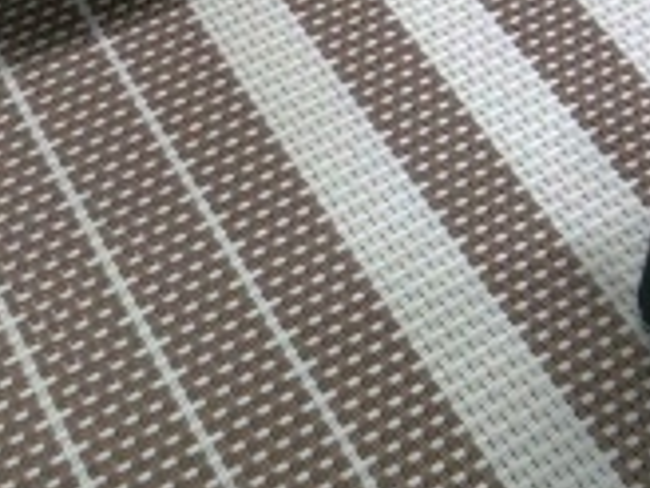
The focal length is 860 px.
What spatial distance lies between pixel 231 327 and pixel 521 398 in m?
0.032

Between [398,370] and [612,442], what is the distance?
0.076 ft

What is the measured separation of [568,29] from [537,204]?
25 millimetres

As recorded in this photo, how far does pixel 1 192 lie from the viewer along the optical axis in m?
0.094

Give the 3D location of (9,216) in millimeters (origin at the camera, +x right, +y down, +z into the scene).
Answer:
(-36, -3, 94)

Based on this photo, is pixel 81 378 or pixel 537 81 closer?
pixel 81 378

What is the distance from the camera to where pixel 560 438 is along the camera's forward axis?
0.323ft

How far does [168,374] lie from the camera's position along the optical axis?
92 millimetres

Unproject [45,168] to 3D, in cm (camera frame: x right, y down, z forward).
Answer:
(-3.3, -0.9, 9.6)

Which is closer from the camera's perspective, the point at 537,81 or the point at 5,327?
the point at 5,327

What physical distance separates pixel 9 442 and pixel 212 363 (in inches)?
0.89

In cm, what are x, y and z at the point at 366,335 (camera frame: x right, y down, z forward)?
(0.4, 1.0, 9.8)

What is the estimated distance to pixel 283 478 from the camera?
91 millimetres

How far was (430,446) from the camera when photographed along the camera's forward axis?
9.5cm

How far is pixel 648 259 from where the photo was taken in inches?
3.91

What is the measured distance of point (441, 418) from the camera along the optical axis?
9.7 centimetres

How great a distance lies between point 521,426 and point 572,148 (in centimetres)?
3.4

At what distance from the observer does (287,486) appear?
9.1 centimetres

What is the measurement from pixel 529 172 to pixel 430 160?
0.039 feet

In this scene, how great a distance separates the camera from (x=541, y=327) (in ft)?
0.335
